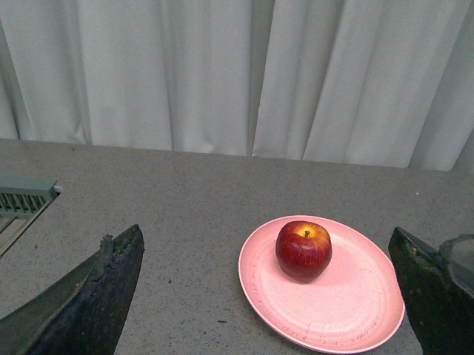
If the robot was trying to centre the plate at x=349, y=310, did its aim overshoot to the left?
yes
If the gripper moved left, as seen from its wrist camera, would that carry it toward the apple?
no
